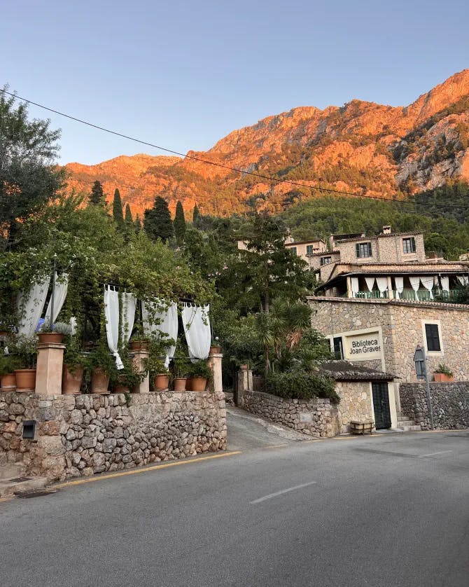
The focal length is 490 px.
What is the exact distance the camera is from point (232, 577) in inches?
178

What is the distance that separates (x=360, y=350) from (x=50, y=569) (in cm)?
2556

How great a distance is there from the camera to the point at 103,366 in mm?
11172

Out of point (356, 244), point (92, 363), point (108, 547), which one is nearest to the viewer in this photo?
point (108, 547)

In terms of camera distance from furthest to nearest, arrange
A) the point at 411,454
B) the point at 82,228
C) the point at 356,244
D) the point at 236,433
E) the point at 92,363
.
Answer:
the point at 356,244, the point at 82,228, the point at 236,433, the point at 411,454, the point at 92,363

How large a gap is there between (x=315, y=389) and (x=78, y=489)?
12.7 meters

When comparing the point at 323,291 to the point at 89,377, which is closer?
the point at 89,377

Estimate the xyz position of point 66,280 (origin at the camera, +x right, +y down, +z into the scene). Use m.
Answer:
(-3.86, -0.30, 11.33)

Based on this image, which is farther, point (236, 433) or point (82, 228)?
point (82, 228)

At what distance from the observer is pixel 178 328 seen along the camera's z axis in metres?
15.2

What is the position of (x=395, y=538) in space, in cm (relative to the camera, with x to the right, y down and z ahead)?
(188, 286, 576)

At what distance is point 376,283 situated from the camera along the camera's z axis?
147ft

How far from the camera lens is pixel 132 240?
33.5m

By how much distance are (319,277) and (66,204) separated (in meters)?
38.3

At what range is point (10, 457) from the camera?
10156 mm

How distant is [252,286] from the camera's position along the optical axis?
35.2 metres

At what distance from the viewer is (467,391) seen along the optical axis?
1072 inches

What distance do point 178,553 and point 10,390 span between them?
22.5ft

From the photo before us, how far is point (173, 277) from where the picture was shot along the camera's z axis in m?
14.0

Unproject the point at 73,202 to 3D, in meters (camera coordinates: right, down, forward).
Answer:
(-7.40, -4.17, 22.67)

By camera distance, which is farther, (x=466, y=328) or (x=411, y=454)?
(x=466, y=328)

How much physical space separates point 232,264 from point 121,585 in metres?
31.9

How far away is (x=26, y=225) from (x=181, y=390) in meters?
9.10
